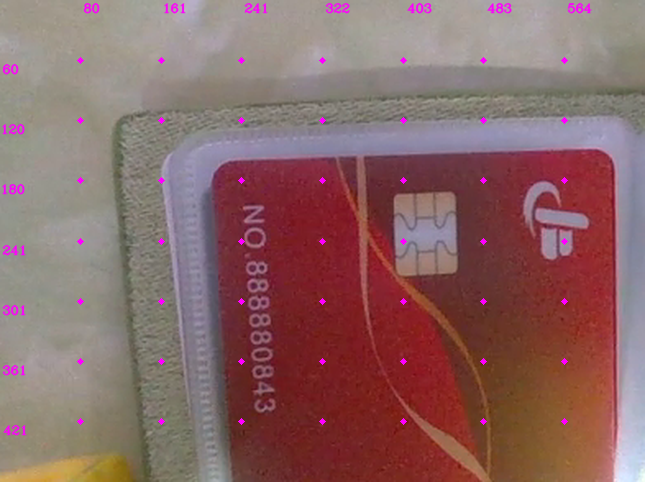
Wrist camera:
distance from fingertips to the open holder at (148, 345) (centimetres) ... 4.0
